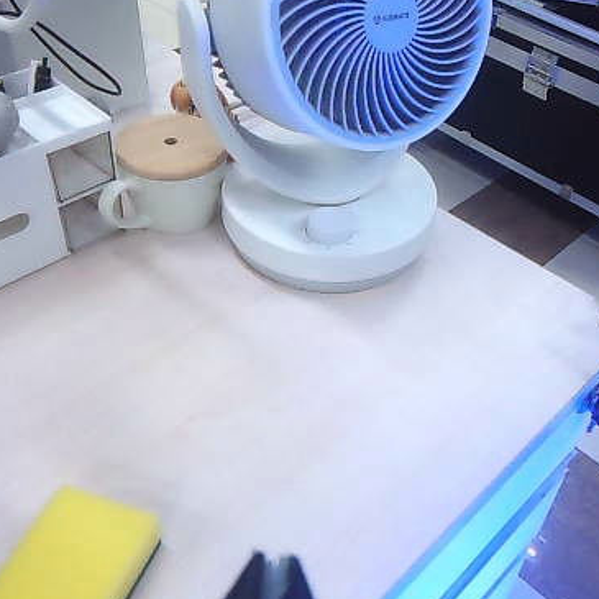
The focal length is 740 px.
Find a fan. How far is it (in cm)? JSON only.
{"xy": [345, 28], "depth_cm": 53.2}
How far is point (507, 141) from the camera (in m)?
1.999
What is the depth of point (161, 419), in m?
0.557
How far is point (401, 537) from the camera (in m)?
0.501
